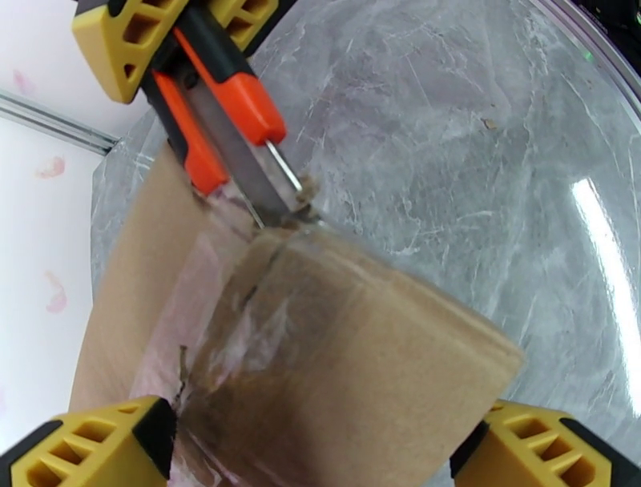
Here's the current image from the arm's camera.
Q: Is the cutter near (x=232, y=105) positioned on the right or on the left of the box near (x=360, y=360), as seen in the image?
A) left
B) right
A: A
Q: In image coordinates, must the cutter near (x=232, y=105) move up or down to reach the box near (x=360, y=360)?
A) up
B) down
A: B
